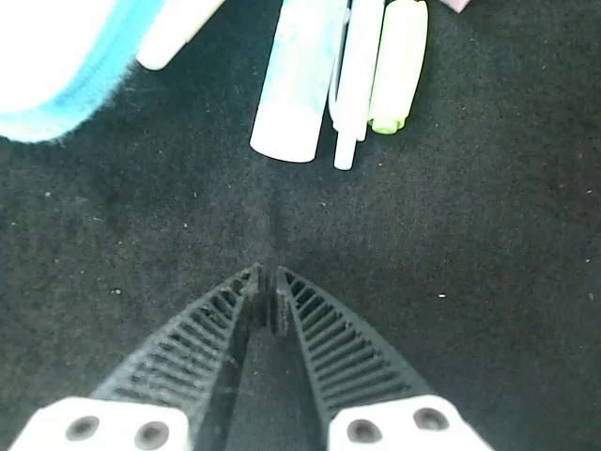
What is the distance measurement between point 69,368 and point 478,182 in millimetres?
153

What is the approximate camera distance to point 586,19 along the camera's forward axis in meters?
0.15

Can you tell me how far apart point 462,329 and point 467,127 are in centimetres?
6.9

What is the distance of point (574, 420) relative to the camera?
138 mm

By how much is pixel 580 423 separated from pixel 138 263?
0.16 metres

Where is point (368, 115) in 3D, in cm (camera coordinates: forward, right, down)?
(14.2, 2.0, -3.7)

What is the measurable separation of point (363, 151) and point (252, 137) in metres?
0.04

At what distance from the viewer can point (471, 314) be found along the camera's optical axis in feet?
0.47

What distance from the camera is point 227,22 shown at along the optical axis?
5.94 inches

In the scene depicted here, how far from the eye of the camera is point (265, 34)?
15.1 cm

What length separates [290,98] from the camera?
0.447 feet

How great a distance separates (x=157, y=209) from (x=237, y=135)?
0.04 m

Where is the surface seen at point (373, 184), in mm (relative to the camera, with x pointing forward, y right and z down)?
(146, 22, -14)

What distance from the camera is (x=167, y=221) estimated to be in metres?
0.15

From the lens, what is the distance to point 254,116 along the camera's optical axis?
151 millimetres

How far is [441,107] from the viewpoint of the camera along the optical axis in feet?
0.48

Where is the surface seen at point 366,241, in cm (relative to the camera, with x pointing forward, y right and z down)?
(14.5, 2.0, 0.6)

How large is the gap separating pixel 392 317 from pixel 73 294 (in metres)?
0.11
